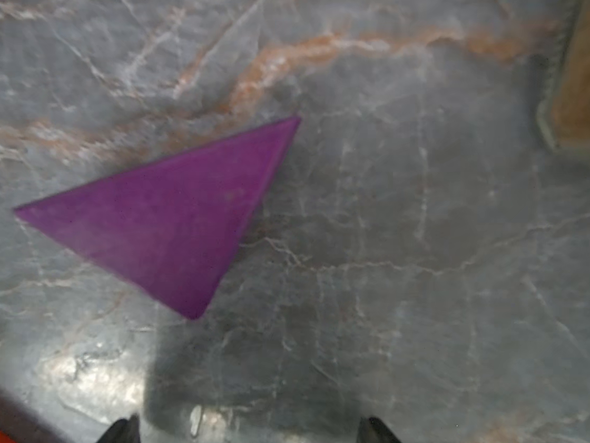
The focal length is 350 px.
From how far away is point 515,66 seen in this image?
9.7cm

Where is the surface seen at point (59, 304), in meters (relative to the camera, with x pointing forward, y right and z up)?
(0.092, -0.067, -0.022)

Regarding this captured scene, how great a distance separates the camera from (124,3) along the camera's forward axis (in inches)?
3.37

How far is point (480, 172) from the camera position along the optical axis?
99 mm

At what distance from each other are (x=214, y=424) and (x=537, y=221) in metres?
0.102

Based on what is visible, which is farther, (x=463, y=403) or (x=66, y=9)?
(x=463, y=403)

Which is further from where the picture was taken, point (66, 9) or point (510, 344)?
point (510, 344)

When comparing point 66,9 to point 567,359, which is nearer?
point 66,9

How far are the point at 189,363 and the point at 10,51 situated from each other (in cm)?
9.1

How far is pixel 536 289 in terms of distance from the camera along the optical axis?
0.340ft

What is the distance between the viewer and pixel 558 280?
10.4 cm

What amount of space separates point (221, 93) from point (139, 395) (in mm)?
82

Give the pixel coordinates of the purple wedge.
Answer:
[174, 226]

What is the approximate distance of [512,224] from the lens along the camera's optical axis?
0.332 ft

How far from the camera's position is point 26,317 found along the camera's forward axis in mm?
91

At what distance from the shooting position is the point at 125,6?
86 millimetres

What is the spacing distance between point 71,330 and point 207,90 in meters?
0.073

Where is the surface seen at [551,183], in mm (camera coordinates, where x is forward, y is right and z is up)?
(101, 64, 9)
